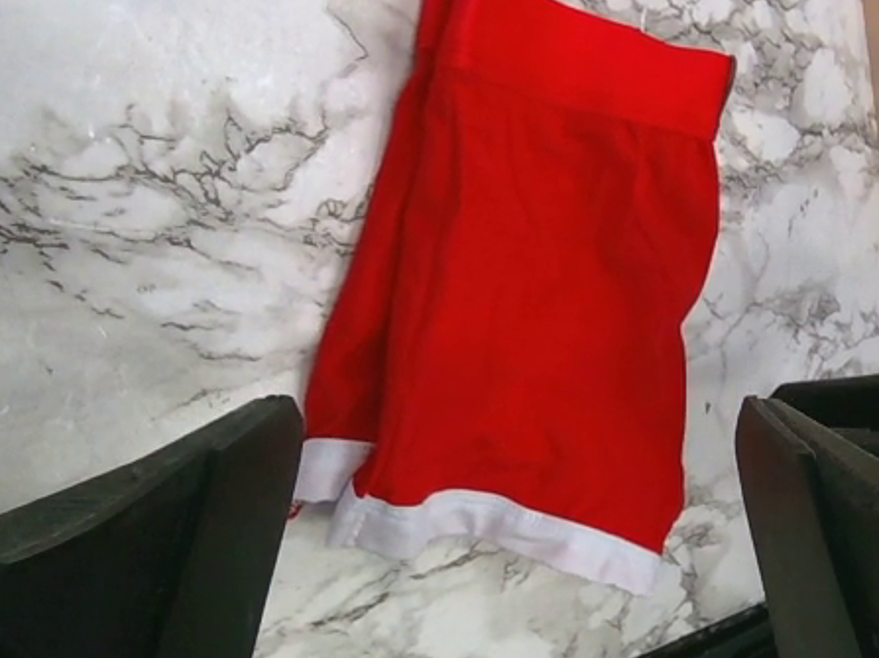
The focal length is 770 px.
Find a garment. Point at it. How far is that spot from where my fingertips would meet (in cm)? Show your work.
Where the fingertips would meet: at (516, 415), depth ≈ 14.9 cm
Garment: at (498, 382), depth ≈ 26.8 cm
Ahead = object depth - fingertip depth = 26.8 - 14.9 = 11.9 cm
Right of the fingertips ≈ -1.2 cm
Down from the fingertips ≈ 0.3 cm
Total distance = √(ahead² + right² + down²) = √(11.9² + (-1.2)² + 0.3²) = 12.0 cm
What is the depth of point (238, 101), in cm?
20.5
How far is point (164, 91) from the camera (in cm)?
19.1
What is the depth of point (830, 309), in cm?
52.4
